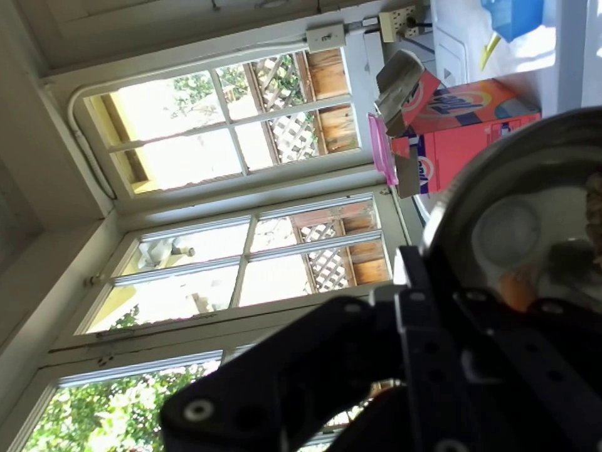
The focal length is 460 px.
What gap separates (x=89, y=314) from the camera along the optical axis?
4.173ft

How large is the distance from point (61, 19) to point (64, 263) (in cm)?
72.3

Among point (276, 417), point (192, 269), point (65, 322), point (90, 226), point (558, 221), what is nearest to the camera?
point (276, 417)

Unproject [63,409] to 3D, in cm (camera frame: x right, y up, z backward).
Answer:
(-52.3, -40.7, -106.0)

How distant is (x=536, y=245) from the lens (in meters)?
0.187

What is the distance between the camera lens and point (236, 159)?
5.411 feet

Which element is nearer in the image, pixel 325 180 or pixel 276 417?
pixel 276 417

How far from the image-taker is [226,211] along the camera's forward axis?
5.350ft

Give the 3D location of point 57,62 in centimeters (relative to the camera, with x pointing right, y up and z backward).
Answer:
(-74.5, 50.3, -147.8)

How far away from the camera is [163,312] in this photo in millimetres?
1344

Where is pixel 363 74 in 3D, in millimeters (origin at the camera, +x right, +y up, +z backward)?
(205, 495, -1496)

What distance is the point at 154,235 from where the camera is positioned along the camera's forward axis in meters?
1.627

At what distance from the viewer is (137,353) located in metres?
1.089

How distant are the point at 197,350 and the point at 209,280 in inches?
14.30

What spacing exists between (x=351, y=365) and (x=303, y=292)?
1.157 metres

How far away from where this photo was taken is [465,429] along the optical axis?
71 millimetres

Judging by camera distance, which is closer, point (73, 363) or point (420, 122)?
point (420, 122)

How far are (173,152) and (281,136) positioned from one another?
1.195 m

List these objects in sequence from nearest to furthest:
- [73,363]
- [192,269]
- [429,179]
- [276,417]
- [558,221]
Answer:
[276,417] < [558,221] < [429,179] < [73,363] < [192,269]

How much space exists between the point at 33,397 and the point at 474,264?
1.136 metres

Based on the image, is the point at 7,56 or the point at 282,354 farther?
the point at 7,56

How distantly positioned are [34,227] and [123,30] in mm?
699

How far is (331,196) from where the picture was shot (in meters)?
1.581
